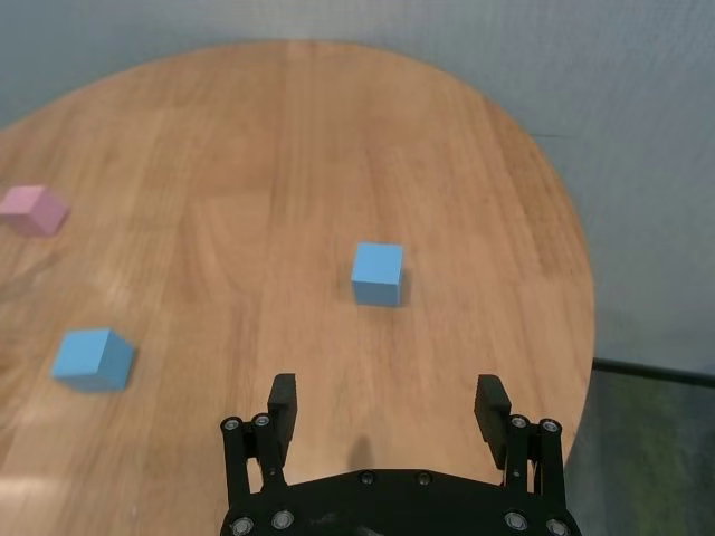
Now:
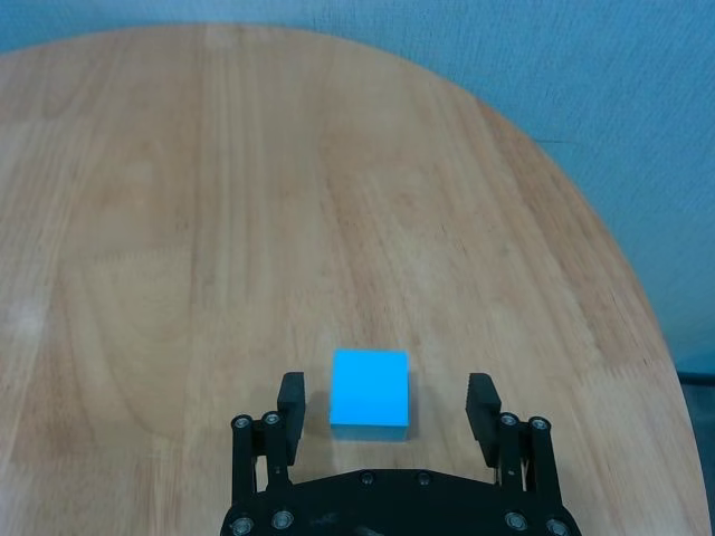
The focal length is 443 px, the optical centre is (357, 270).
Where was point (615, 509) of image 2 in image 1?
[530, 352]
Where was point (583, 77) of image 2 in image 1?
[584, 83]
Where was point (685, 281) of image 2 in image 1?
[701, 274]
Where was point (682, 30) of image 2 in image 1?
[662, 45]
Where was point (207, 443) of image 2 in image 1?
[276, 301]
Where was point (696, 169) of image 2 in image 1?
[694, 164]
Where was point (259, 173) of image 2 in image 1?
[320, 145]
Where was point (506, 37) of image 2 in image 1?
[517, 50]
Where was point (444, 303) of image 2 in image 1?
[437, 230]
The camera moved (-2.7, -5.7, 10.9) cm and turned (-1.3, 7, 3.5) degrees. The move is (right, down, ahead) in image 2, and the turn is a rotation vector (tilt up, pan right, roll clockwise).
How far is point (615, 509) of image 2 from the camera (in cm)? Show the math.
Match in image 1: (530, 352)
Lens distortion: small
Corrected for the turn = (530, 352) rotated by (1.3, -7, -3.5) degrees = (474, 330)
Shift in y = 330 - 509 = -179 px
Pixels from centre = 330 - 270 = 60 px
Depth = (focal length × move down - pixels from centre × move ahead) / shift = (443 × (-5.7) - 60 × 10.9) / (-179) = (-2525.1 - 654) / (-179) = -3179.1 / (-179) = 17.8 cm
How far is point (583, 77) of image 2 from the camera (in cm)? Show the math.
Match in image 1: (584, 83)
Lens distortion: small
Corrected for the turn = (584, 83) rotated by (1.3, -7, -3.5) degrees = (510, 70)
Shift in x = 510 - 583 = -73 px
Pixels from centre = 510 - 357 = 153 px
Depth = (focal length × move right - pixels from centre × move ahead) / shift = (443 × (-2.7) - 153 × 10.9) / (-73) = (-1196.1 - 1667.7) / (-73) = -2863.8 / (-73) = 39.2 cm
